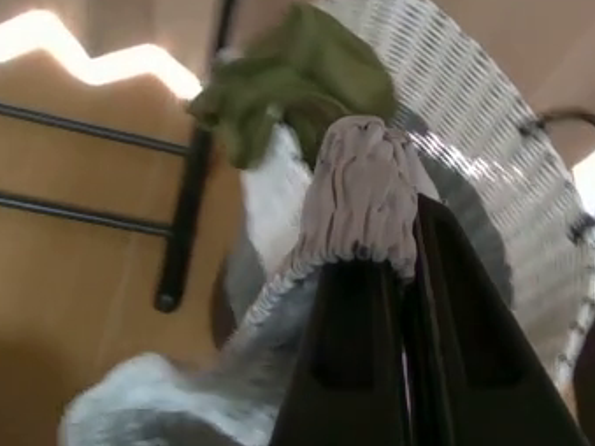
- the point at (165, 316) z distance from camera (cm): 93.5
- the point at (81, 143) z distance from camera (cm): 101.1
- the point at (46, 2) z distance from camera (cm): 106.1
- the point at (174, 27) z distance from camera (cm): 110.6
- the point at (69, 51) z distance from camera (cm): 107.7
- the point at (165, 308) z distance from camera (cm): 91.4
